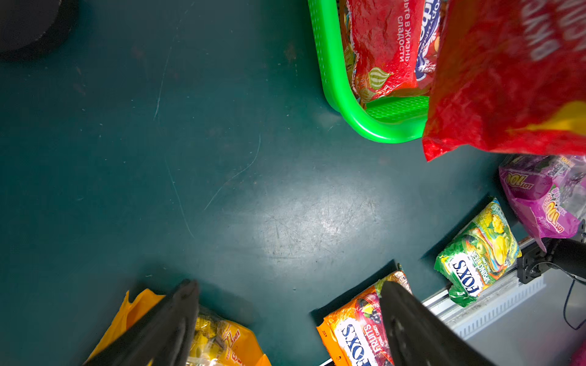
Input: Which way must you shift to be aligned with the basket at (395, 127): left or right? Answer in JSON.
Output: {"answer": "right"}
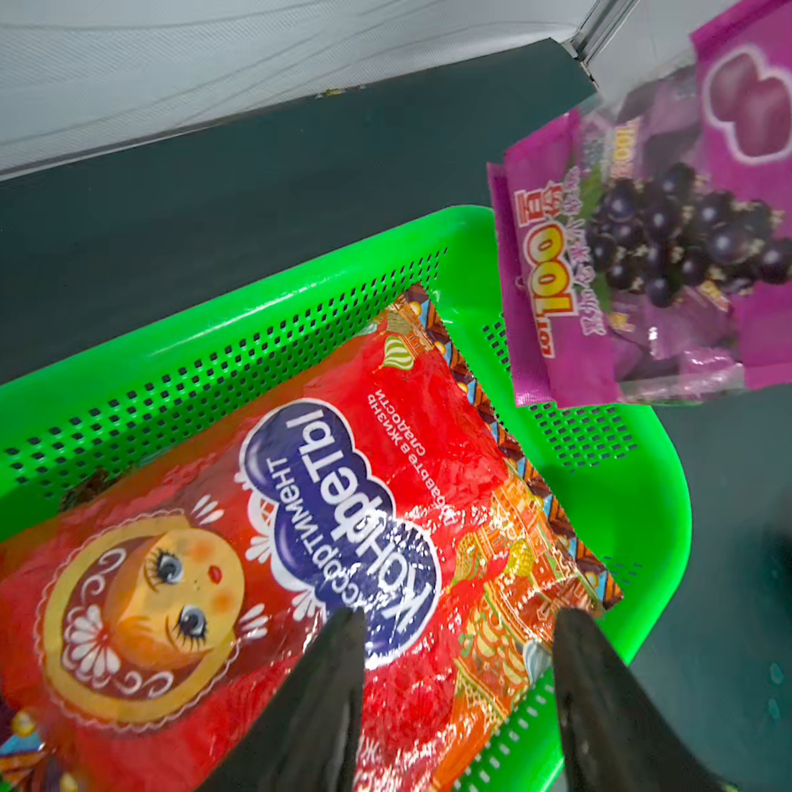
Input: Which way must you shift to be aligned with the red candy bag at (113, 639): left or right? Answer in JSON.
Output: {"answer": "left"}
